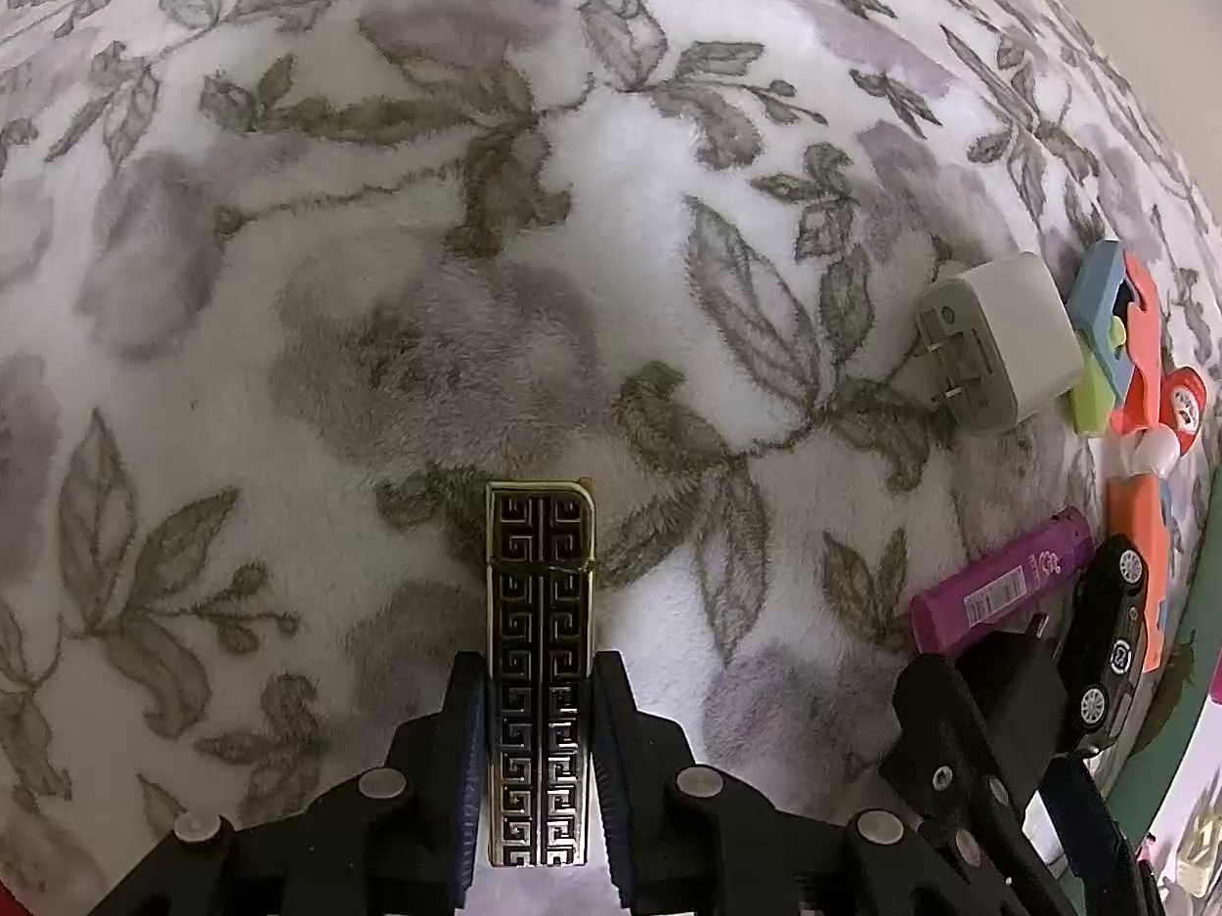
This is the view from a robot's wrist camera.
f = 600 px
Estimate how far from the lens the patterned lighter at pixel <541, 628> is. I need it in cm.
11.2 centimeters
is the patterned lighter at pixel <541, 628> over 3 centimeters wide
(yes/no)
No
